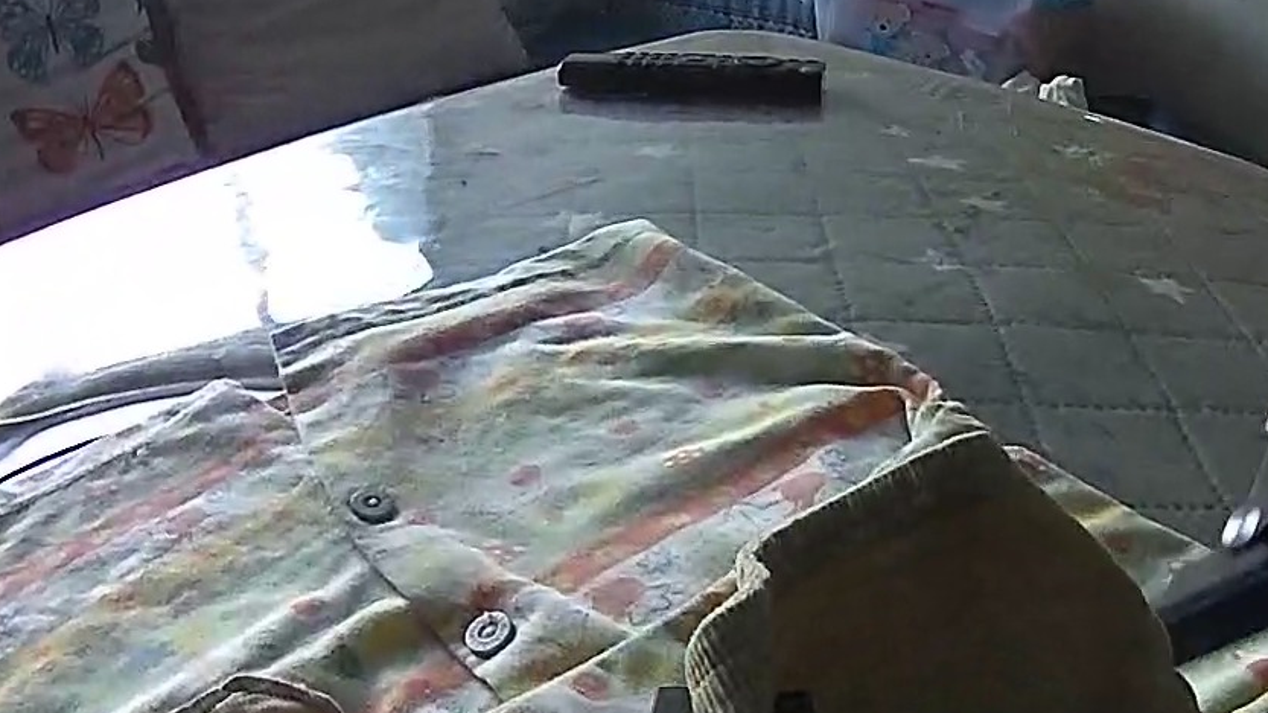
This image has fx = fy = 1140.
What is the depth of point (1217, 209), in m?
0.535
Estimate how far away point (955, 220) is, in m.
0.504
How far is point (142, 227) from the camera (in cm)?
50.0
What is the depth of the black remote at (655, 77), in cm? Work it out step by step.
Actual size ≈ 16.4 cm
Edges: (557, 73), (822, 84)
Apparent size = √((822 − 557)² + (84 − 73)²) = 265 px
Depth = focal length × actual size ÷ apparent size = 1140 × 16.4 ÷ 265 = 70.6 cm
